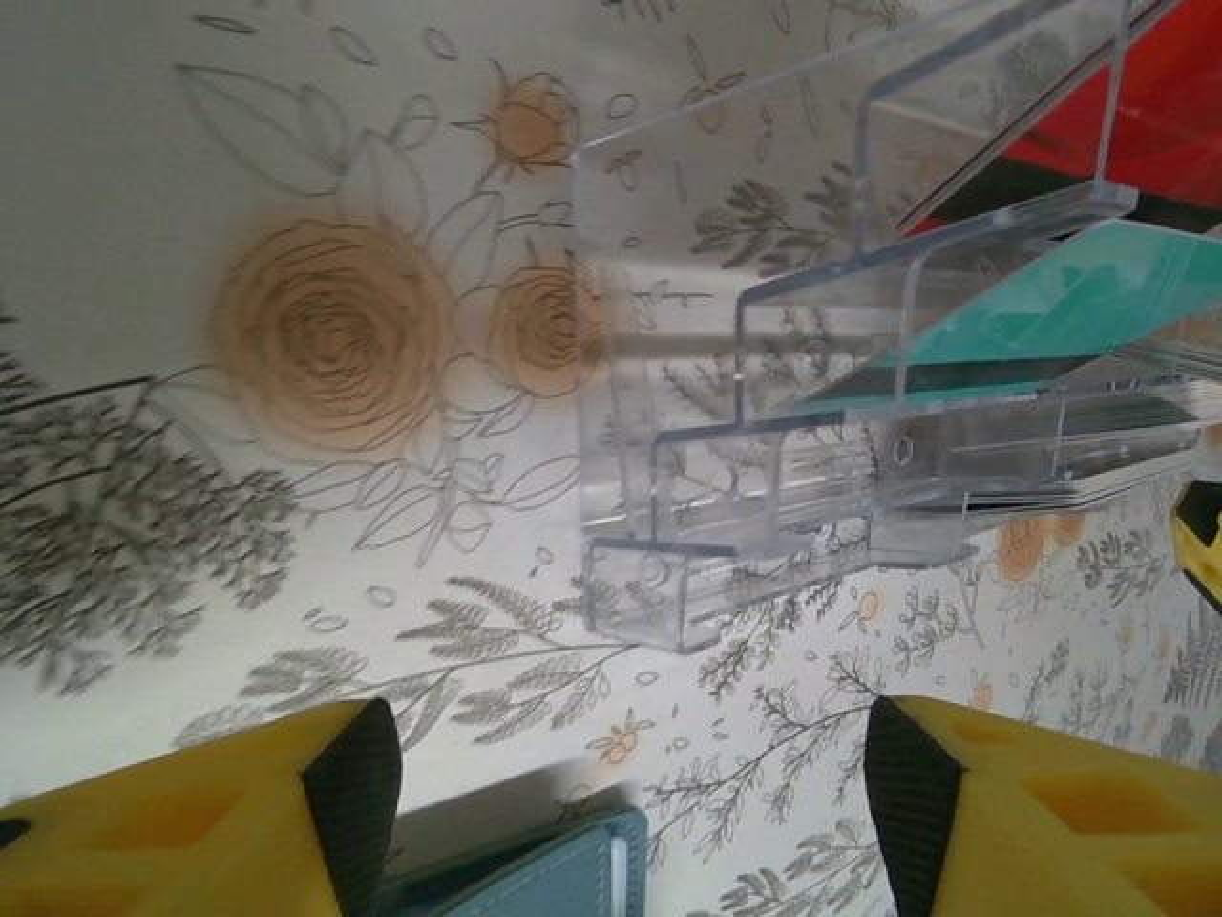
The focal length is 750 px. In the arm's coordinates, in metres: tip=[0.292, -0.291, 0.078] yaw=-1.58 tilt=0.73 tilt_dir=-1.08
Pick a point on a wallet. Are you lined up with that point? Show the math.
Wallet: at (579, 868)
Spot straight below the gripper: (430, 609)
Error right in the image ~ 0.024 m
Error up in the image ~ -0.057 m
Image right, in the arm's axes = (cos(yaw), sin(yaw)) = (cos(-1.58), sin(-1.58)) = (-0.009, -1.000)
Image up, in the arm's axes = (-sin(yaw), cos(yaw)) = (1.000, -0.009)
Move = error right * image right + error up * image up = 0.024 * (-0.009, -1.000) + (-0.057) * (1.000, -0.009) = (-0.057, -0.023) m
Target = tip + move = (0.292, -0.291) + (-0.057, -0.023) = (0.235, -0.314) m
Length of the move = sqrt((-0.057)**2 + (-0.023)**2) = 0.061 m
Lined up (within 0.02 m)? 0.061 >= 0.02, so no
